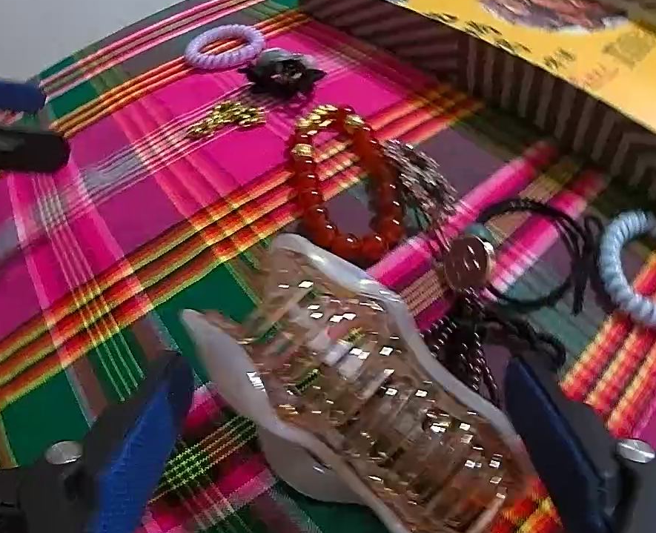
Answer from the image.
Could you estimate how far the charm seen at <282, 73> is from the camera in m?
=> That's 0.223 m.
Could you estimate how far the round pendant seen at <468, 265> is from the camera in m?
=> That's 0.147 m.
Could you estimate how far pixel <365, 467> is from the camera in m?
=> That's 0.084 m.
Could you estimate how far pixel <406, 454> is from the camera in m?
=> That's 0.084 m.
Could you estimate how far pixel <580, 245> is from the camera in m?
=> That's 0.160 m.
Could you estimate how far pixel <584, 457> is from the camera in m?
=> That's 0.068 m.
